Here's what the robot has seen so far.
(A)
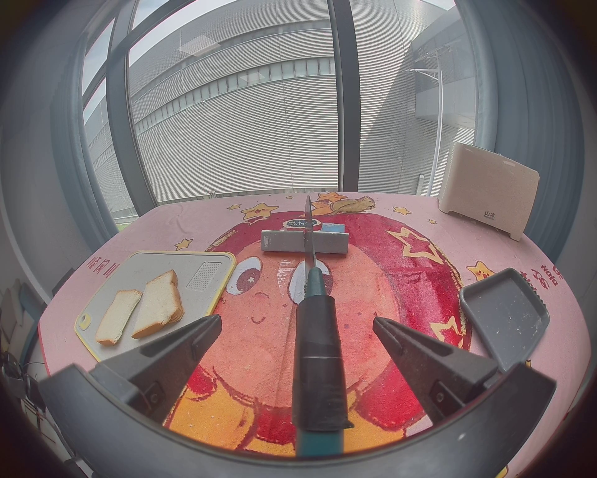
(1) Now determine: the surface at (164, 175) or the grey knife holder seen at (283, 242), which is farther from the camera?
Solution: the surface at (164, 175)
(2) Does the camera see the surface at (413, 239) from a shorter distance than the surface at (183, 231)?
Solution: yes
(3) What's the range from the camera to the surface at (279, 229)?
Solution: 27.8 cm
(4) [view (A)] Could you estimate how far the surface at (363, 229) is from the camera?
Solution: 26.0 cm
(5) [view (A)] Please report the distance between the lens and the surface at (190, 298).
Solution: 15.8 cm
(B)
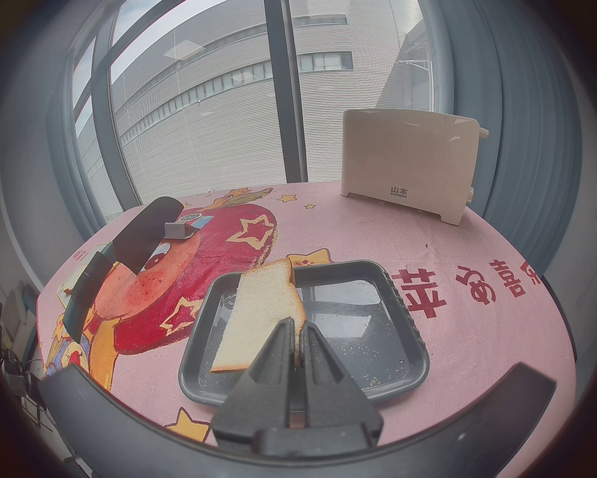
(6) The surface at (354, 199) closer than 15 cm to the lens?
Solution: no
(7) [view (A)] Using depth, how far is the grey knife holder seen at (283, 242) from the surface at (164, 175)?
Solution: 123.0 cm
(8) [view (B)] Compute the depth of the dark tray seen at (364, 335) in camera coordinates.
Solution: 9.7 cm
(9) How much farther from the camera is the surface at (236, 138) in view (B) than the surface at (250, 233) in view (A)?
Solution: 48.3 cm
